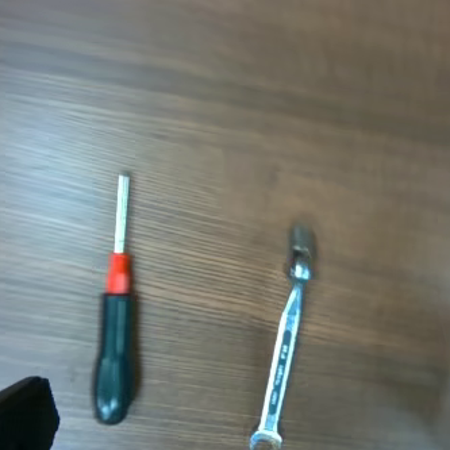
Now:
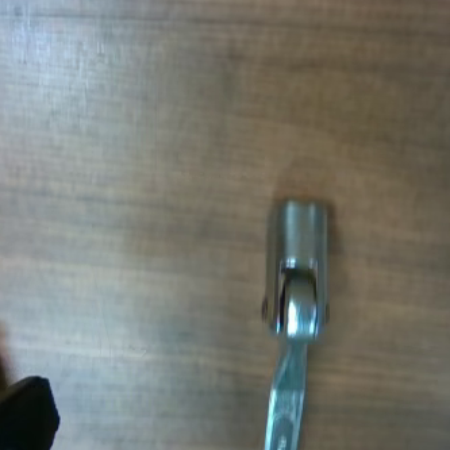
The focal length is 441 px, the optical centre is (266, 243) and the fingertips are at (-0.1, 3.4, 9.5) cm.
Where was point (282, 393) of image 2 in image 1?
[289, 316]
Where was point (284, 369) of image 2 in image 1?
[291, 299]
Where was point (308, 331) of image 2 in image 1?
[304, 277]
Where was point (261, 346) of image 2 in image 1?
[274, 303]
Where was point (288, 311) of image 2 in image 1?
[295, 267]
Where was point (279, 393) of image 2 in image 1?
[287, 315]
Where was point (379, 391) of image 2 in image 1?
[332, 336]
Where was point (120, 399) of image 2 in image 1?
[197, 329]
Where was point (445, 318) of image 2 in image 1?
[364, 297]
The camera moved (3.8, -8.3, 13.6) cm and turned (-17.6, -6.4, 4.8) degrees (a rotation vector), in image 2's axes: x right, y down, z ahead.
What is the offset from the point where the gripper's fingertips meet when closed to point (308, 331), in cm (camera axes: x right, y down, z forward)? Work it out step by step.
Match in image 1: (304, 277)
Lens distortion: small
With the camera's turn undone = (304, 277) rotated by (17.6, 6.4, -4.8) degrees = (353, 133)
Shift in y = 133 - 331 = -198 px
Pixels from centre = 133 - 243 = -110 px
Depth = (focal length × move down - pixels from centre × move ahead) / shift = (441 × (-8.3) - (-110) × 13.6) / (-198) = (-3660.3 - (-1496)) / (-198) = -2164.3 / (-198) = 10.9 cm
Right of the camera = (x - centre x) × depth / focal length = (308 - 266) × 10.9 / 441 = 1.0 cm
Down from the camera = (y - centre y) × depth / focal length = (331 - 243) × 10.9 / 441 = 2.2 cm
Offset = (right, down, depth) - fingertips = (1.0, 2.2, 10.9) - (-0.1, 3.4, 9.5) = (1.1, -1.2, 1.4) cm
Is that point where the fingertips would close? no
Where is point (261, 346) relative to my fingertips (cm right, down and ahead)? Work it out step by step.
Match in image 1: (274, 303)
Lens distortion: small
With the camera's turn undone = (274, 303) rotated by (17.6, 6.4, -4.8) degrees = (323, 163)
Shift in y = 163 - 346 = -183 px
Pixels from centre = 163 - 243 = -80 px
Depth = (focal length × move down - pixels from centre × move ahead) / shift = (441 × (-8.3) - (-80) × 13.6) / (-183) = (-3660.3 - (-1088)) / (-183) = -2572.3 / (-183) = 14.1 cm
Right of the camera = (x - centre x) × depth / focal length = (261 - 266) × 14.1 / 441 = -0.2 cm
Down from the camera = (y - centre y) × depth / focal length = (346 - 243) × 14.1 / 441 = 3.3 cm
Offset = (right, down, depth) - fingertips = (-0.2, 3.3, 14.1) - (-0.1, 3.4, 9.5) = (-0.1, -0.1, 4.6) cm
Is that point where the fingertips would close? no
